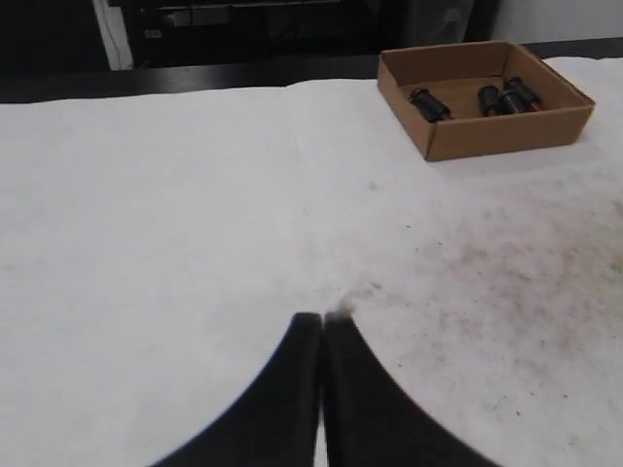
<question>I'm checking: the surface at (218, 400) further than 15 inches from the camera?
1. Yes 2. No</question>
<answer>2</answer>
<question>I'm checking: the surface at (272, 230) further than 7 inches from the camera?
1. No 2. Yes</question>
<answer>2</answer>
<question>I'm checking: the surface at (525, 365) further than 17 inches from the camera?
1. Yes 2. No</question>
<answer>2</answer>
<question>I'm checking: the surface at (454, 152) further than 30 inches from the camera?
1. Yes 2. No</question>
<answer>2</answer>
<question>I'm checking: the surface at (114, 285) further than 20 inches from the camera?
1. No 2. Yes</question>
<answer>1</answer>
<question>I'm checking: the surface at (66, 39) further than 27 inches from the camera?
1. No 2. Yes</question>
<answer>2</answer>
